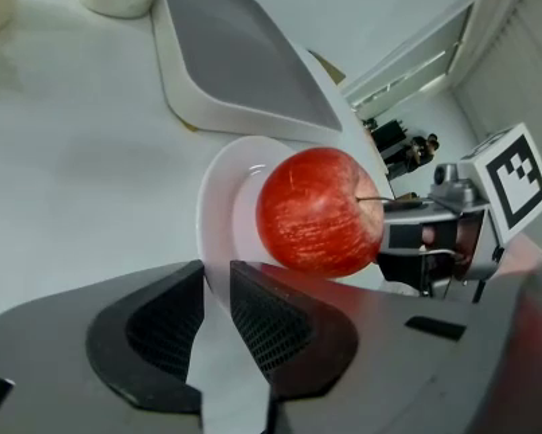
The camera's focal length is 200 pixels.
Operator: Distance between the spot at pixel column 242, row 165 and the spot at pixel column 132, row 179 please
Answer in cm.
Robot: 8.0 centimeters
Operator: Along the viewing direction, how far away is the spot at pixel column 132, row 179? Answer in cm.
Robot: 9.6 centimeters
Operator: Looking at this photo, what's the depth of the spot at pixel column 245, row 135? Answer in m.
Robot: 0.162 meters
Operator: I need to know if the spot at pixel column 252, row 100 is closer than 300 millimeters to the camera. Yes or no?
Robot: yes
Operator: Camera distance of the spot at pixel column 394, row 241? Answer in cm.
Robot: 17.0 centimeters
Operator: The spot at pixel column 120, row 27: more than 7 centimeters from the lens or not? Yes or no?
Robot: yes
